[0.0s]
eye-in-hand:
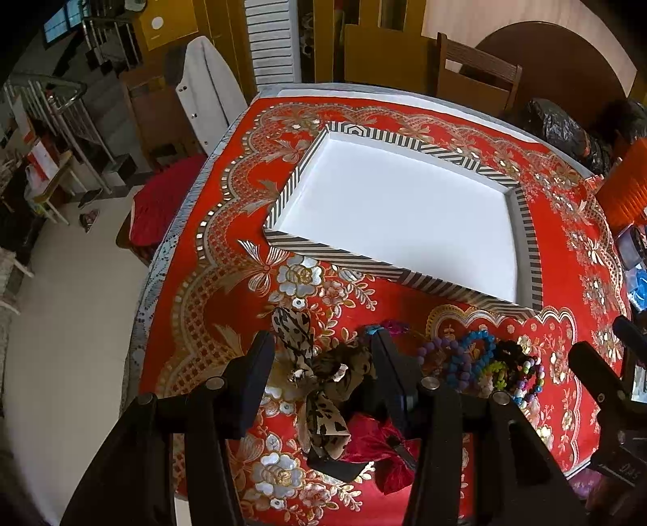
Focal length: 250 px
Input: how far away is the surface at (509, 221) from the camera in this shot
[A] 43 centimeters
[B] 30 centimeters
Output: [B]
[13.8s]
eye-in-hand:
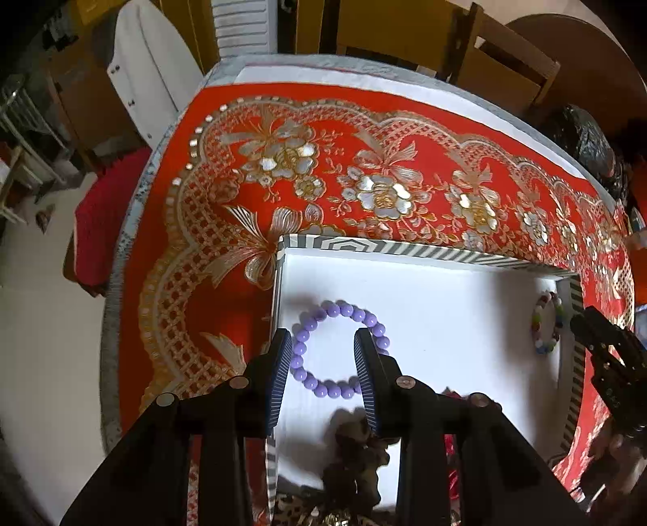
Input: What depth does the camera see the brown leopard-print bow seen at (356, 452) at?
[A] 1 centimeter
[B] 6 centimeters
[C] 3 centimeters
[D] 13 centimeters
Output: [D]
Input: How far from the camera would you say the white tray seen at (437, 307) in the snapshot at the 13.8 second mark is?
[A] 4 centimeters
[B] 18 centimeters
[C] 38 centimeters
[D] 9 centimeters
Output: [B]
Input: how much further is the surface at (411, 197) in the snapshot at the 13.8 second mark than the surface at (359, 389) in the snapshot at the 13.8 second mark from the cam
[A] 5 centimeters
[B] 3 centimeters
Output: [A]
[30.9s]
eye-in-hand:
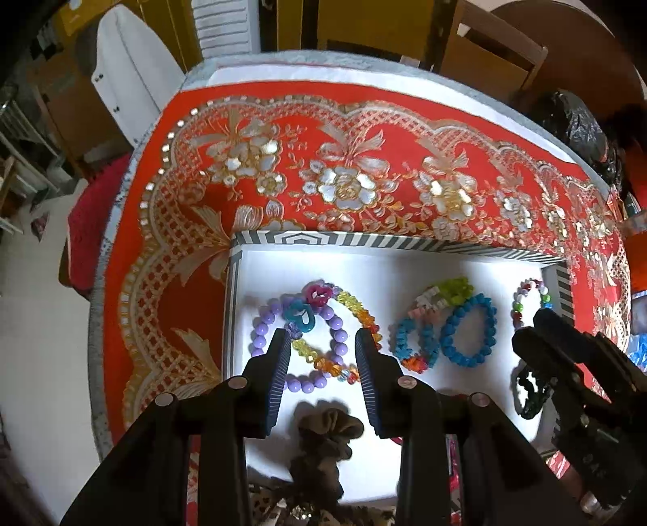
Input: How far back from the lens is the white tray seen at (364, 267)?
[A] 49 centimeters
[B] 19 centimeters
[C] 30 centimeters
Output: [B]
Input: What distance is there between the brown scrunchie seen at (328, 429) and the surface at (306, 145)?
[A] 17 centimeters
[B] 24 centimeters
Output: [B]
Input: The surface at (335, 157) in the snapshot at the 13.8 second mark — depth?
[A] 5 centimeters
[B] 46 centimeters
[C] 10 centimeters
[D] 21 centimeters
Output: [D]
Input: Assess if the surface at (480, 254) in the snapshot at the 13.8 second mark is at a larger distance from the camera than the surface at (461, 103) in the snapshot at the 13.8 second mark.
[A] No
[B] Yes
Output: [A]
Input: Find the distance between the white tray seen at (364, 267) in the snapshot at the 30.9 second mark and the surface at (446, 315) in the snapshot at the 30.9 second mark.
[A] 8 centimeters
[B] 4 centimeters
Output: [A]
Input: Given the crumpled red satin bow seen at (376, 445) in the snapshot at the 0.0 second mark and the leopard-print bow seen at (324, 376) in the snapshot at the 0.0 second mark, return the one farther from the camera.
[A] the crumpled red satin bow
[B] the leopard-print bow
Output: [B]
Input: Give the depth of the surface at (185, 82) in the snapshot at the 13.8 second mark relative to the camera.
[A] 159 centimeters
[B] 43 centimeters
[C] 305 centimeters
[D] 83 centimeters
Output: [B]
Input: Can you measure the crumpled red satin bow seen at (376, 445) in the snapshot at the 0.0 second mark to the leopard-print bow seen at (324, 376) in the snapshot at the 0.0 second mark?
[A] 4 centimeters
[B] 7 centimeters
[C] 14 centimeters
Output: [B]
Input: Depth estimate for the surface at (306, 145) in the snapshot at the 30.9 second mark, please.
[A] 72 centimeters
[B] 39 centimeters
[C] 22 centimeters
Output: [C]
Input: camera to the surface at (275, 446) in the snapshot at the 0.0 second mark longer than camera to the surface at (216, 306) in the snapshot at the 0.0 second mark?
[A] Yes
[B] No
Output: [B]
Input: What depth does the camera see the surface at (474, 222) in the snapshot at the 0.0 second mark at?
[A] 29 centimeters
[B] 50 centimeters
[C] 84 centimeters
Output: [A]
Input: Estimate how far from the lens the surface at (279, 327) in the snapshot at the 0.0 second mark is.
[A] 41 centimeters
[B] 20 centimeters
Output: [B]
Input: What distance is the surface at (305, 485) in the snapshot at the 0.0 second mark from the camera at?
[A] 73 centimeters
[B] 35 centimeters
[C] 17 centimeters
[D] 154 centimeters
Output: [C]
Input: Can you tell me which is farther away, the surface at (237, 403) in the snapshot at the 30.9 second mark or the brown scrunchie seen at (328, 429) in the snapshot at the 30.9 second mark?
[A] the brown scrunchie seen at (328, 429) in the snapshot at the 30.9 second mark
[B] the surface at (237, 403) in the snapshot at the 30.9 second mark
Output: [A]
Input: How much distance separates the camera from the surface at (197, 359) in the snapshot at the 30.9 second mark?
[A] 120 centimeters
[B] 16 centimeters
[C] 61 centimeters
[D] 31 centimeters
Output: [B]
